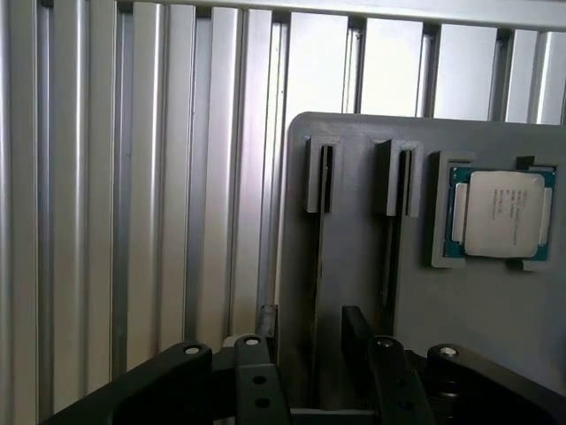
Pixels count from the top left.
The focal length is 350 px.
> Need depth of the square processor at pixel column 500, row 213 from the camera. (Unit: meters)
0.169 meters.
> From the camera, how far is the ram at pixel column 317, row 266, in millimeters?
179 millimeters.
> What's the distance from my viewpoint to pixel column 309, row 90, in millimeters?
181 millimeters.
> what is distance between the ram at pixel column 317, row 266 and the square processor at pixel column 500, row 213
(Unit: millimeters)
93 millimeters.
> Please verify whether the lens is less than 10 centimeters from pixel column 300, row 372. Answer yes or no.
No.
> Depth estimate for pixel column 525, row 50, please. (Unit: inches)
7.2 inches.
